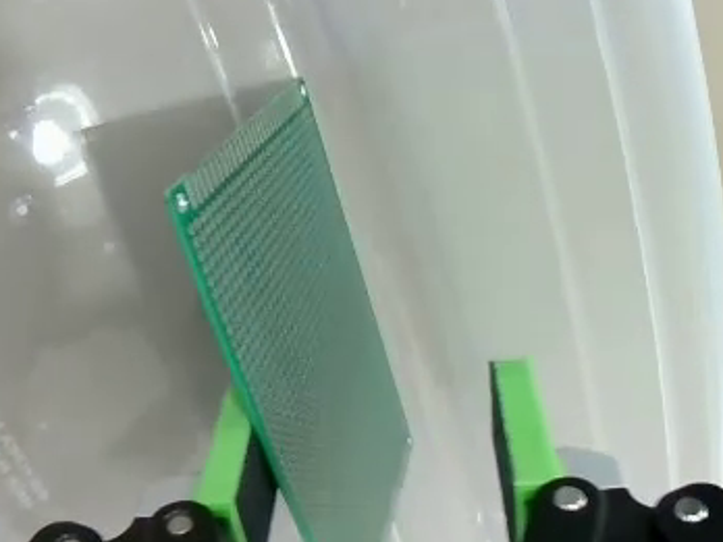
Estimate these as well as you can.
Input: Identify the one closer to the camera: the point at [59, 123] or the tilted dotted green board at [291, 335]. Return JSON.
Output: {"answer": "tilted dotted green board at [291, 335]"}
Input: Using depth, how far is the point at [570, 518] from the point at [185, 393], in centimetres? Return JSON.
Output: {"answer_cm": 12}
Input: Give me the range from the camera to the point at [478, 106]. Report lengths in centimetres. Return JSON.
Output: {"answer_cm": 22}
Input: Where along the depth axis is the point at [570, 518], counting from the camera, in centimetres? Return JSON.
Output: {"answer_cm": 10}
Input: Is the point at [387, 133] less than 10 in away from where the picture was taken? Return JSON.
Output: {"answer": true}
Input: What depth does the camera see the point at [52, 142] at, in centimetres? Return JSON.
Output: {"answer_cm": 16}
